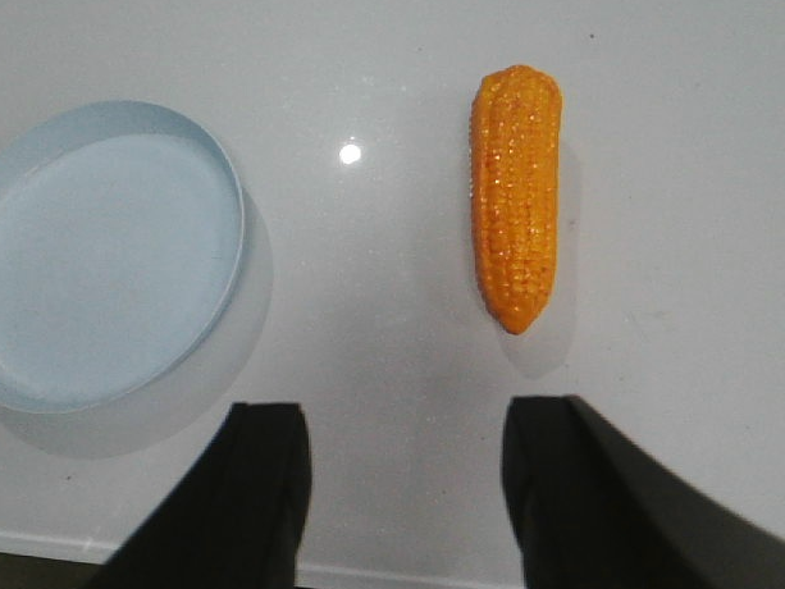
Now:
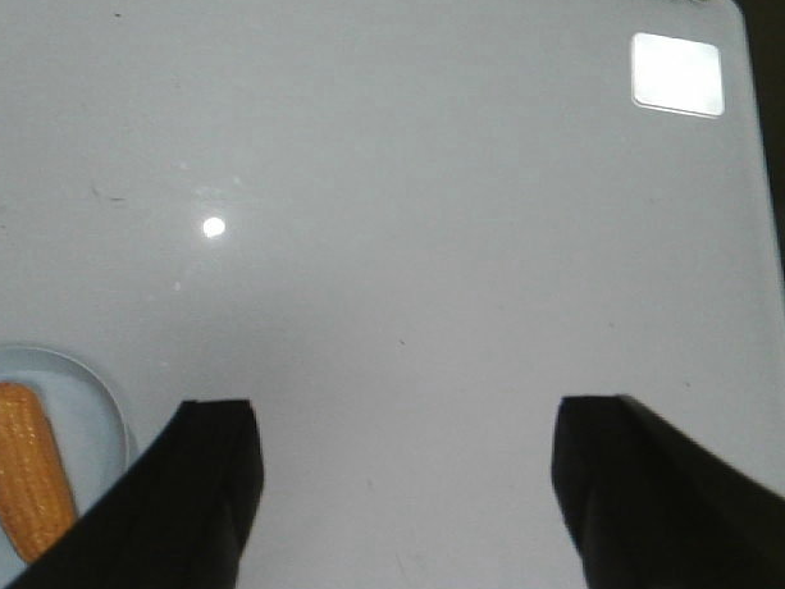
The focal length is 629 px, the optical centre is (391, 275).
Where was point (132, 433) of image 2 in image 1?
[247, 189]
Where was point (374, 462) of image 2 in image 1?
[572, 188]
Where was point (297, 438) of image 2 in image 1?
[457, 171]
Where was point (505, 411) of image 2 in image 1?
[769, 98]
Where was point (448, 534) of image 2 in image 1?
[702, 268]
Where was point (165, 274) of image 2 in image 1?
[264, 8]
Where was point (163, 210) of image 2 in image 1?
out of view
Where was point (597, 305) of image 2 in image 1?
out of view
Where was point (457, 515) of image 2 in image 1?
[713, 242]
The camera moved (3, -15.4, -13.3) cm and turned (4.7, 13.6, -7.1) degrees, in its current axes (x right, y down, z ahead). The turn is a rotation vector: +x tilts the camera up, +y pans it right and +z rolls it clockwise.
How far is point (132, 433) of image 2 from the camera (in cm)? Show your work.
Match in image 1: (247, 189)
Lens distortion: small
With the camera's turn undone = (247, 189) rotated by (-4.7, -13.6, 7.1) degrees = (90, 208)
Disparity in y = 208 - 433 = -225 px
Pixels from centre = 208 - 275 = -67 px
Depth = (focal length * move down - pixels from centre * move ahead) / disparity = (629 * (-15.4) - (-67) * (-13.3)) / (-225) = (-9686.6 - 891.1) / (-225) = -10577.7 / (-225) = 47.0 cm
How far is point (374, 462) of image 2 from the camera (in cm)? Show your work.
Match in image 1: (572, 188)
Lens distortion: small
With the camera's turn undone = (572, 188) rotated by (-4.7, -13.6, 7.1) degrees = (423, 256)
Disparity in y = 256 - 462 = -206 px
Pixels from centre = 256 - 275 = -19 px
Depth = (focal length * move down - pixels from centre * move ahead) / disparity = (629 * (-15.4) - (-19) * (-13.3)) / (-206) = (-9686.6 - 252.7) / (-206) = -9939.3 / (-206) = 48.2 cm
